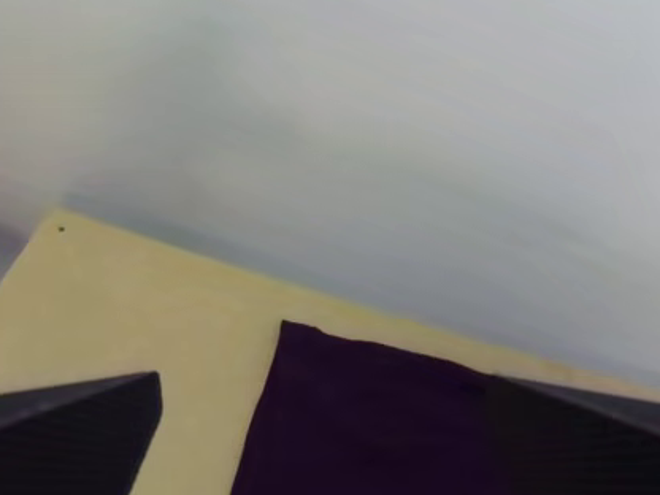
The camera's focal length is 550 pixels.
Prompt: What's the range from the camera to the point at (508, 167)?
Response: ~21.0 in

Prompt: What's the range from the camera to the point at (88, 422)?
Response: ~2.9 in

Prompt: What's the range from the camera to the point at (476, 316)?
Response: ~26.5 in

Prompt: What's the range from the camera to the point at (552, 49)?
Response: ~17.4 in

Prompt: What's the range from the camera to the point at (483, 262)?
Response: ~24.3 in

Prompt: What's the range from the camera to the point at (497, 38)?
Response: ~17.4 in

